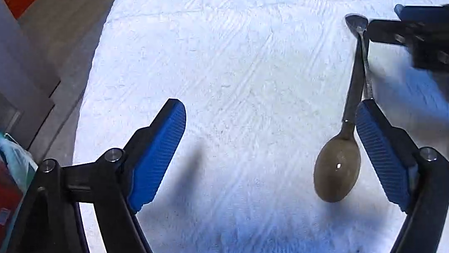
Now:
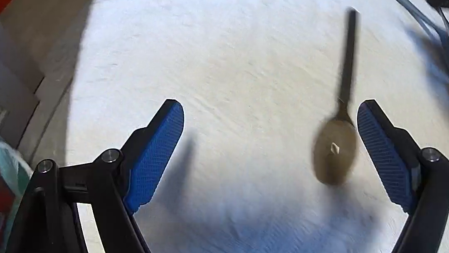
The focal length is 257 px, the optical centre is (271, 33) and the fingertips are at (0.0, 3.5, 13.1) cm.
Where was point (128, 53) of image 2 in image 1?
[135, 74]
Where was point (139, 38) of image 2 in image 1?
[146, 60]
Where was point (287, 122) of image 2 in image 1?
[286, 149]
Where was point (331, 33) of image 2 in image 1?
[336, 63]
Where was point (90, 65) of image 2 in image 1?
[99, 84]
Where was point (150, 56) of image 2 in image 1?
[156, 79]
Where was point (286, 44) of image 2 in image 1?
[289, 73]
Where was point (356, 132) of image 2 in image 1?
[358, 148]
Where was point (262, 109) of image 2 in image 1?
[261, 138]
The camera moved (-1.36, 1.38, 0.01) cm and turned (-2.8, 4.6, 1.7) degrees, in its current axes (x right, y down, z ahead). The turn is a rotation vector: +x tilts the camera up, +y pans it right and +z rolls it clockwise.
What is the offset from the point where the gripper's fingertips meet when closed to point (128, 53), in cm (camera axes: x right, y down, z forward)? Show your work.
In image 1: (135, 74)
Lens distortion: noticeable, but triangulation still works here
Corrected for the turn = (135, 74) rotated by (2.8, -4.6, -1.7) degrees = (110, 67)
Shift in x = 110 − 128 = -18 px
Pixels from centre = 110 − 271 = -161 px
Depth = (focal length × move right − pixels from centre × move ahead) / shift = (257 × (-1.36) − (-161) × 0.01) / (-18) = (-349.52 − (-1.61)) / (-18) = -347.91 / (-18) = 19.3 cm
Right of the camera ≈ -12.1 cm
Down from the camera ≈ 1.7 cm
Offset = (right, down, depth) − fingertips = (-12.1, 1.7, 19.3) − (0.0, 3.5, 13.1) = (-12.1, -1.8, 6.2) cm
Between the fingers? no
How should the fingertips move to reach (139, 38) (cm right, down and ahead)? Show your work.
In image 1: (146, 60)
Lens distortion: noticeable, but triangulation still works here
Corrected for the turn = (146, 60) rotated by (2.8, -4.6, -1.7) degrees = (121, 52)
Shift in x = 121 − 139 = -18 px
Pixels from centre = 121 − 271 = -150 px
Depth = (focal length × move right − pixels from centre × move ahead) / shift = (257 × (-1.36) − (-150) × 0.01) / (-18) = (-349.52 − (-1.5)) / (-18) = -348.02 / (-18) = 19.3 cm
Right of the camera ≈ -11.0 cm
Down from the camera ≈ 0.4 cm
Offset = (right, down, depth) − fingertips = (-11.0, 0.4, 19.3) − (0.0, 3.5, 13.1) = (-11.0, -3.1, 6.2) cm
Between the fingers? no
